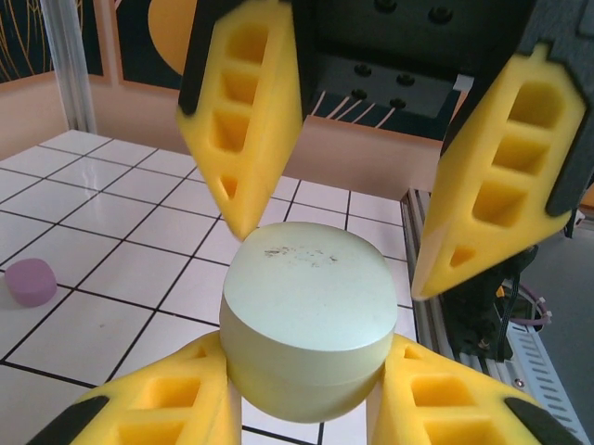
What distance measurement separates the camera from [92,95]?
0.780m

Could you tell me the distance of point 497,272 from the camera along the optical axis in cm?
43.2

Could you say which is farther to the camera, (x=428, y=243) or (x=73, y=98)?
(x=73, y=98)

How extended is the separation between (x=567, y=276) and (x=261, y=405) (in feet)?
2.253

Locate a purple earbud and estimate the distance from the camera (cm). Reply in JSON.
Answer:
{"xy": [31, 280], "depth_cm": 38.9}

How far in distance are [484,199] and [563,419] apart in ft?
1.351

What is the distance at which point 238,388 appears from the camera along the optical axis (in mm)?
77

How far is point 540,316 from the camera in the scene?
484mm

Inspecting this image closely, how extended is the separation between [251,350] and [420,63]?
4.37 inches

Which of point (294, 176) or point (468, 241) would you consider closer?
point (468, 241)

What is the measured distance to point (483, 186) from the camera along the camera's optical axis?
0.089 metres

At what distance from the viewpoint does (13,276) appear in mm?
389

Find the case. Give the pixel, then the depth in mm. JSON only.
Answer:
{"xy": [306, 320], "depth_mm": 72}

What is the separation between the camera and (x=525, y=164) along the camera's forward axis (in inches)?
3.59

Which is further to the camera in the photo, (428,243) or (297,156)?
(297,156)

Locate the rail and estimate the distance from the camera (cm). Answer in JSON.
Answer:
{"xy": [433, 320], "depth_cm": 45.4}

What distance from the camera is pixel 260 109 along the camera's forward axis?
0.094m

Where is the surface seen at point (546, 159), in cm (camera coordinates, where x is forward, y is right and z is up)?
(8.4, 5.8, 1.5)

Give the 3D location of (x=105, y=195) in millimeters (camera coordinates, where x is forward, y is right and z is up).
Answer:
(584, -304, 47)

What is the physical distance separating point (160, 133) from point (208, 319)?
1.742 ft
